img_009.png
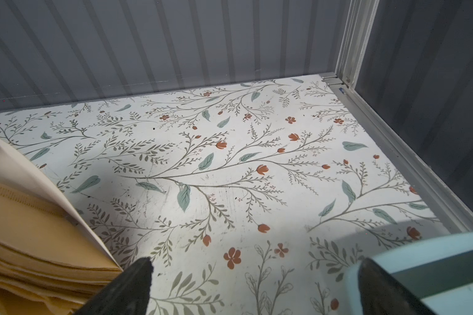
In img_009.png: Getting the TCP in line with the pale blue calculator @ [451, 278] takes 13.8 centimeters to the right and 5.2 centimeters down.
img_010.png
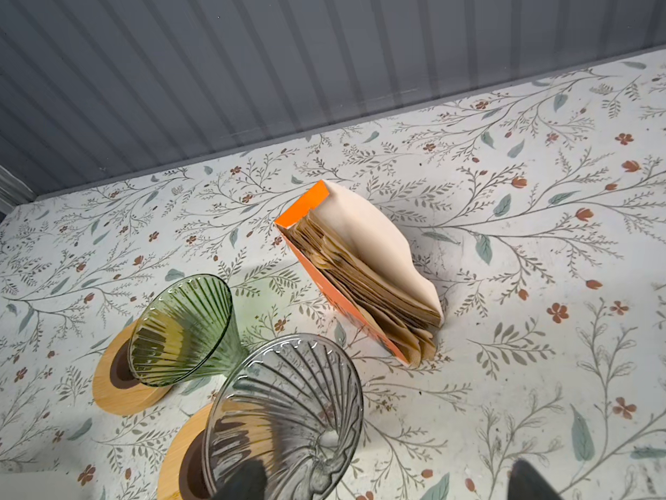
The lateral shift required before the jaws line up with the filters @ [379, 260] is 0.3 centimeters to the left.
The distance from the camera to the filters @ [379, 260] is 31.3 centimeters.
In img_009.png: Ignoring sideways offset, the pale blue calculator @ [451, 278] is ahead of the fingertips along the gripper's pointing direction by 2.9 centimeters.
